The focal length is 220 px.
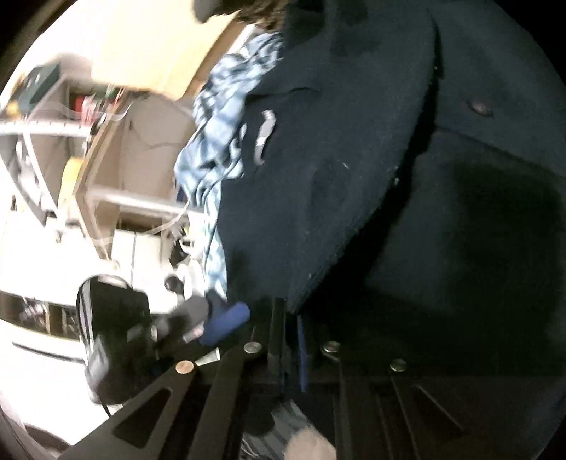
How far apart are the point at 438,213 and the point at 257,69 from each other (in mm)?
349

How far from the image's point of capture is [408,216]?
12.5cm

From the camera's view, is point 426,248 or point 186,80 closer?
point 426,248

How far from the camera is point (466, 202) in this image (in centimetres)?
9.8

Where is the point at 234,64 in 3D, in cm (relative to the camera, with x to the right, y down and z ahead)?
(-10.0, -36.7, 33.3)

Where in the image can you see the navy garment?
[353,159]

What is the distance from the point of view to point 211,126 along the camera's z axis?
30.0cm

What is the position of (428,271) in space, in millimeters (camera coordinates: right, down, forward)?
(92, 19, 115)

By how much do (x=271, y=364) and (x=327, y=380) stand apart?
0.022m

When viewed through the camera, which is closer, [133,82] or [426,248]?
[426,248]

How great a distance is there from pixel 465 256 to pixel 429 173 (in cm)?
5.9

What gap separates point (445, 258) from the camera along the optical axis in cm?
10.7

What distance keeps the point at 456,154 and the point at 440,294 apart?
0.092 m

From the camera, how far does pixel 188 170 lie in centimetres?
37.5

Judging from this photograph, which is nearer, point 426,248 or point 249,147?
point 426,248

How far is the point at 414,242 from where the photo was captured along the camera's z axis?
0.123 m

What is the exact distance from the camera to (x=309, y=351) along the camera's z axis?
7.8cm

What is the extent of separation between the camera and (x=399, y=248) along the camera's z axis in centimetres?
12.9
